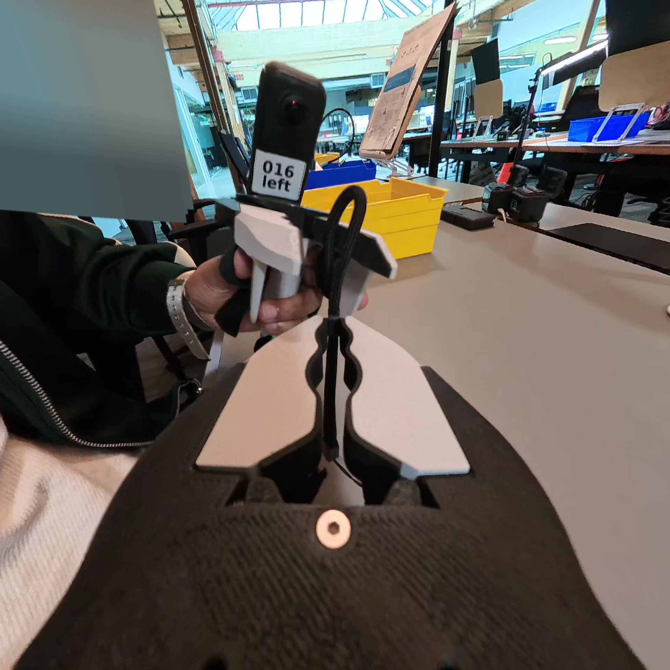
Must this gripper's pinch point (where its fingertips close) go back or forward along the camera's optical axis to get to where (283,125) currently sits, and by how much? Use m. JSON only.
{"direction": "forward", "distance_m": 0.051}

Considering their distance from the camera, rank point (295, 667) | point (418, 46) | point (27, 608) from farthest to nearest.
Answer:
point (418, 46), point (27, 608), point (295, 667)

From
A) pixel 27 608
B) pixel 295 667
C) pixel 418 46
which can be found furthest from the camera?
pixel 418 46

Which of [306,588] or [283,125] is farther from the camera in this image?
[283,125]

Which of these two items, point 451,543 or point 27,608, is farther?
point 27,608

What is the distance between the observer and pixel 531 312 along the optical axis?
0.333 m

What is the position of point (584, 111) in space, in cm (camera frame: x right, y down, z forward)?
(227.1, -203.0, 255.7)

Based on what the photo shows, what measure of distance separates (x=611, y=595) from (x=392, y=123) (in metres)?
1.315

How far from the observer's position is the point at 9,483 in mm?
173

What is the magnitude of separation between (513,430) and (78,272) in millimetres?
425

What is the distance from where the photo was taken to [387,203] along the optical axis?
0.428m

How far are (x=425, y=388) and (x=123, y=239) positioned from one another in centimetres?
369.3

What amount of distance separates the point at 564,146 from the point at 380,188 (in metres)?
1.728

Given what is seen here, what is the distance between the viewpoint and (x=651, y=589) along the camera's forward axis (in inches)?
5.43

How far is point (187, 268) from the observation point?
0.306 meters

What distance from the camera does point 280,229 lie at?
0.395 feet

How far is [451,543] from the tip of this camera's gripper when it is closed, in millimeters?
108

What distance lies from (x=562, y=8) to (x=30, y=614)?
840.4cm

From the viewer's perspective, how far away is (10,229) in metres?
0.246

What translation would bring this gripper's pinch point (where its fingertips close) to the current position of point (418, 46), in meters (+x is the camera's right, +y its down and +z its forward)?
(0.300, -1.022, 0.858)

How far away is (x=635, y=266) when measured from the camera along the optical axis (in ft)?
1.298

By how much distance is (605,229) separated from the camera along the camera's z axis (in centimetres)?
51.6

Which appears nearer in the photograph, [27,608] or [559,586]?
[559,586]

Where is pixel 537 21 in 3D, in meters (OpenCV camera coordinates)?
(3.550, -5.504, 4.935)

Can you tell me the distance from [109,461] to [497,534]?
286 millimetres

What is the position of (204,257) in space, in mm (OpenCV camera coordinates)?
(-458, -271, 984)

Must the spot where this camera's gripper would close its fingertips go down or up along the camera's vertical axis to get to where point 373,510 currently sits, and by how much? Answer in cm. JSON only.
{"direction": "down", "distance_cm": 4.0}
